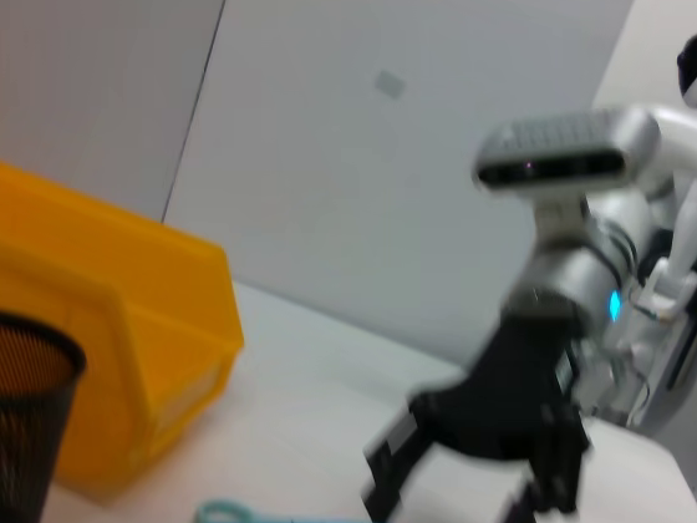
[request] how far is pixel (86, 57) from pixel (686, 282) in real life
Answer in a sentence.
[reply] The Euclidean distance from pixel (686, 282) to pixel (86, 57) measures 153.6 cm.
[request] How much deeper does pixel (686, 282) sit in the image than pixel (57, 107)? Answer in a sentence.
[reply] The camera's distance to pixel (686, 282) is greater than its distance to pixel (57, 107) by 117.8 cm.
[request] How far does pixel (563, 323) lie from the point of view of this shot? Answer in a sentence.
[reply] From the viewpoint of this photo, pixel (563, 323) is 48.6 cm away.
